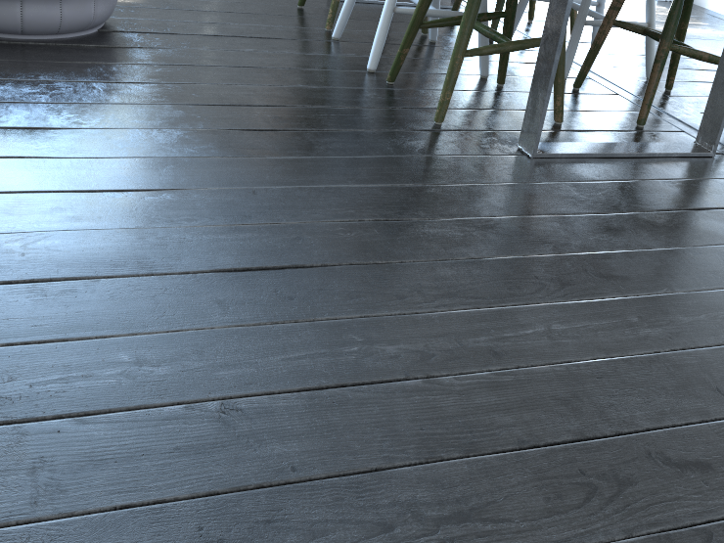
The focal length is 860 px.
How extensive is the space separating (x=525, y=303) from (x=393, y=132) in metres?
0.85

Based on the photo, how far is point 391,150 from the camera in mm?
2155

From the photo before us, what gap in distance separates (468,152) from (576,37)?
3.21 ft

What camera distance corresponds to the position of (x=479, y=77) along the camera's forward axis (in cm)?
285

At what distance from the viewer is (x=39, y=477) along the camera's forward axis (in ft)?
3.43

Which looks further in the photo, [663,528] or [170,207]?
[170,207]

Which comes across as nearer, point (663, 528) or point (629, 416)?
point (663, 528)

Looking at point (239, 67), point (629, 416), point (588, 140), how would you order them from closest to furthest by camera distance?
point (629, 416)
point (588, 140)
point (239, 67)

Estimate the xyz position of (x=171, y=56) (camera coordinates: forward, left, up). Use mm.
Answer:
(2590, 580, 656)

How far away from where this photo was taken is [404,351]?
1.37 metres

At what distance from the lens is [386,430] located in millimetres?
1201

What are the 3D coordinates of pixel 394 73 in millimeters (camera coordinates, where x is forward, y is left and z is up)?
(2627, -101, 612)

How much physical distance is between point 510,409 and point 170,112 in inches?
50.8

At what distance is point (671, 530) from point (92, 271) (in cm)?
97

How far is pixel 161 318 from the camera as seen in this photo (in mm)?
1365

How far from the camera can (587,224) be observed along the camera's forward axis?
1.91 metres

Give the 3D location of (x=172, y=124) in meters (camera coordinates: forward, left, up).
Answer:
(2.10, 0.47, 0.36)

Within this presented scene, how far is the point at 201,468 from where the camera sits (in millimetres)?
1094

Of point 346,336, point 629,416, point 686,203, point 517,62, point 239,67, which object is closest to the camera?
point 629,416

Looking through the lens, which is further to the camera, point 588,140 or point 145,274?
point 588,140

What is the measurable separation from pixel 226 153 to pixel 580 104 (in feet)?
4.24

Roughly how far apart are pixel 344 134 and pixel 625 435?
1.19m

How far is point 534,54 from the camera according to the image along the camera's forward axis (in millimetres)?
3255
